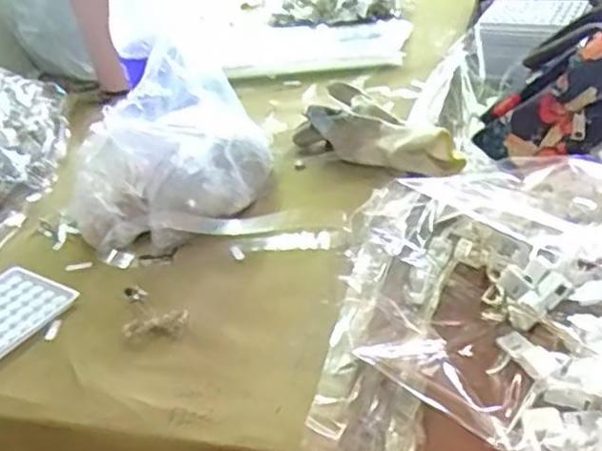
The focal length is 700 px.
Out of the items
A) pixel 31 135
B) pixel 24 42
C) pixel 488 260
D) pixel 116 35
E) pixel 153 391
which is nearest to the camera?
pixel 153 391

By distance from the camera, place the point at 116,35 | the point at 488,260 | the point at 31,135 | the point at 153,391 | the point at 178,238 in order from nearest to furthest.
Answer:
the point at 153,391, the point at 488,260, the point at 178,238, the point at 116,35, the point at 31,135

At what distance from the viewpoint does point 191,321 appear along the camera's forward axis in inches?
21.40

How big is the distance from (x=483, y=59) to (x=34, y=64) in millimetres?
715

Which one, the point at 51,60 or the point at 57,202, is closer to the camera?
the point at 57,202

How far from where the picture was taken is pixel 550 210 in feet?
1.96

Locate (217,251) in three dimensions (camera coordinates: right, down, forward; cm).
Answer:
(-7.5, 2.3, 63.1)

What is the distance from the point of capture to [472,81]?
2.979ft

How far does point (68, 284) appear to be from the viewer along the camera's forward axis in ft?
2.07

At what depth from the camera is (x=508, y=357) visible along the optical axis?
501 mm

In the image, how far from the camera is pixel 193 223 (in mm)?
648

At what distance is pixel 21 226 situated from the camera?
727 millimetres

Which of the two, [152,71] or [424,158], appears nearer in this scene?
[152,71]

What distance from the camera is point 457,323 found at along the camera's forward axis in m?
0.55

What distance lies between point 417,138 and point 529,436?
34.0 centimetres

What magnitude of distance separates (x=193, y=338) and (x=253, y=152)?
228mm

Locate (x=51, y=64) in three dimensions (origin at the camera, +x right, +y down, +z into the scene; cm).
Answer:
(-40.2, -26.1, 115.8)

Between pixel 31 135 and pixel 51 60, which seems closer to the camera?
pixel 31 135

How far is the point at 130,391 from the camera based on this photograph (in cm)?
49.7

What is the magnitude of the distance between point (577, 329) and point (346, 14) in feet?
2.42

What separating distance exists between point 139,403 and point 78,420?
0.145 feet

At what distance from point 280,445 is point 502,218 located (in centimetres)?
30.1

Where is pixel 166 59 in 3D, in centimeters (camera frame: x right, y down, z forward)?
(-11.4, -14.2, 60.4)
